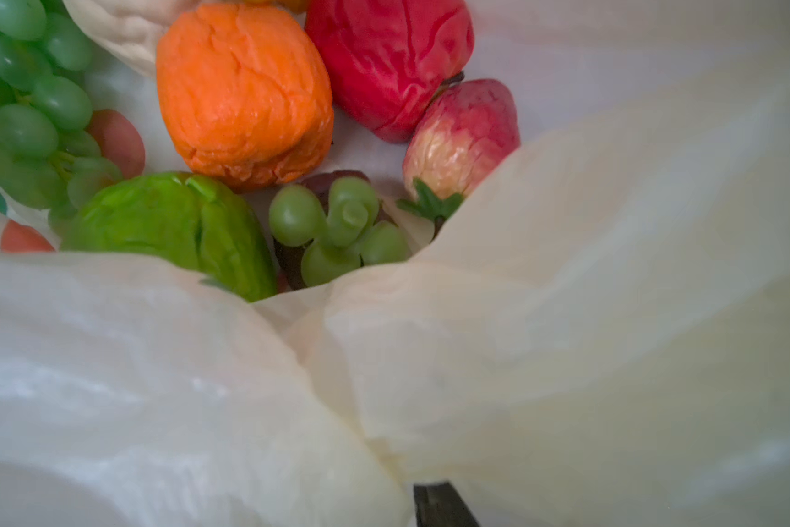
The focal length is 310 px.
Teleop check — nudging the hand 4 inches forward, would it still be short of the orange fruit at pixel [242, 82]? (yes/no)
no
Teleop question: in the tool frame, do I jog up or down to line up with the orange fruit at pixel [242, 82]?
up
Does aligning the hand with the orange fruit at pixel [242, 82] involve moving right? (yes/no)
no
